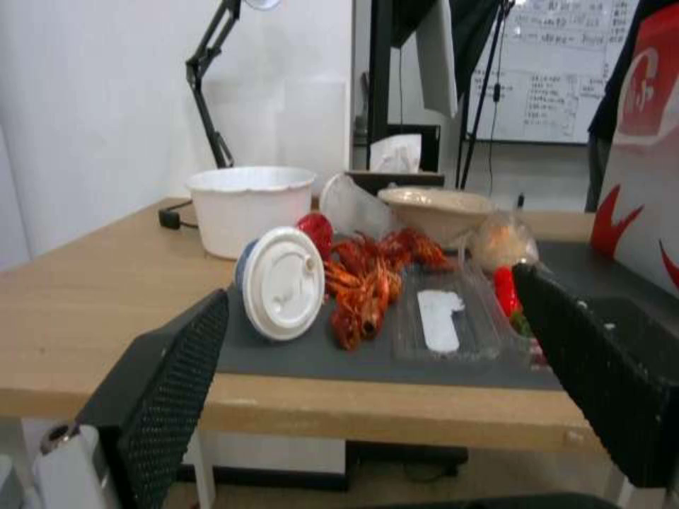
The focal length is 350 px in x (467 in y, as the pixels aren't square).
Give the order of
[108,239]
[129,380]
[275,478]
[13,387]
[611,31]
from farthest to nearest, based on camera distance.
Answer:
[611,31] > [275,478] > [108,239] > [13,387] > [129,380]

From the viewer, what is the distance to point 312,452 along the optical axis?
3.591 feet

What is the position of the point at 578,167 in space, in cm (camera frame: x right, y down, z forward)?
(198.9, -60.0, 292.2)

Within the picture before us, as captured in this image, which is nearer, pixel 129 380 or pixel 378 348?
pixel 129 380

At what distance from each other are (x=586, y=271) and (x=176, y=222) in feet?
2.334

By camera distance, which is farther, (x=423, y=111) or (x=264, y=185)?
(x=423, y=111)

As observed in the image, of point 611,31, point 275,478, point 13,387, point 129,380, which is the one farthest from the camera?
point 611,31

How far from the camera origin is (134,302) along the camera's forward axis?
1.363 ft

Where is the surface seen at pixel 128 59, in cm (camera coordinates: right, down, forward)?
(-52.5, -37.2, 82.8)

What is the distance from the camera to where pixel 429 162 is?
9.056 feet

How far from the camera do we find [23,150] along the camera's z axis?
2.920ft

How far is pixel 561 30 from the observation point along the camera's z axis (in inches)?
95.11

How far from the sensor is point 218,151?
2.407ft

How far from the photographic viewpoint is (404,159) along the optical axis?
0.803 m

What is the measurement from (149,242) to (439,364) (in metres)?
0.524

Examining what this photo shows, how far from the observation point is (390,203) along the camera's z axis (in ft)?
1.896

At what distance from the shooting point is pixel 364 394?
0.954 feet

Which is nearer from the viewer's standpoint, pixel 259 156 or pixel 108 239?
pixel 108 239

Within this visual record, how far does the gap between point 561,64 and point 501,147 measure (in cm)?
59.3

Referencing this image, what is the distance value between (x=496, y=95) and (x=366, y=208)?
2.261 meters

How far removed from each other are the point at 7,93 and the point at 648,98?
4.407 feet

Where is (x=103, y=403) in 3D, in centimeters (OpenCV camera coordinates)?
(-5.1, 2.3, 7.3)

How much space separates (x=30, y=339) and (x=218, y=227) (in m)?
0.239
